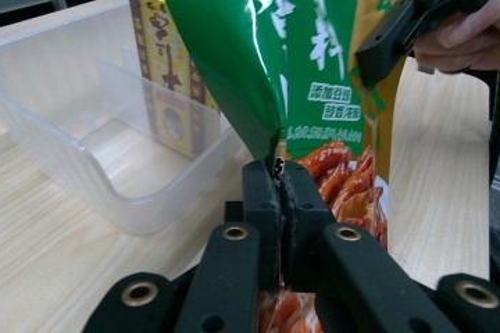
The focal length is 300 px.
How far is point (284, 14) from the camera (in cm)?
10.1
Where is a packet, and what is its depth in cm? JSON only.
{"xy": [272, 47], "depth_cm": 9.8}
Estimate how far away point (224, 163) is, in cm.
24.9
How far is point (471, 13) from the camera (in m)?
0.150
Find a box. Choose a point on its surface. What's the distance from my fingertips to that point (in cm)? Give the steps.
Where the fingertips would meet: pixel (271, 186), depth ≈ 11.4 cm
Box: pixel (59, 81), depth ≈ 23.8 cm
Ahead = object depth - fingertip depth = 23.8 - 11.4 = 12.4 cm
Right of the fingertips ≈ -15.8 cm
Down from the fingertips ≈ -7.6 cm
Total distance = √(ahead² + right² + down²) = √(12.4² + (-15.8)² + (-7.6)²) = 21.5 cm
